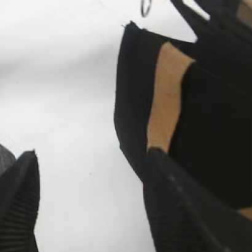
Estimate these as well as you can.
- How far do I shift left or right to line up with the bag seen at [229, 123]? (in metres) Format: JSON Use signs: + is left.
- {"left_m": -0.094}
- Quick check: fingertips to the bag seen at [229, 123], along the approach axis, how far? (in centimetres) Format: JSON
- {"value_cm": 8.1}
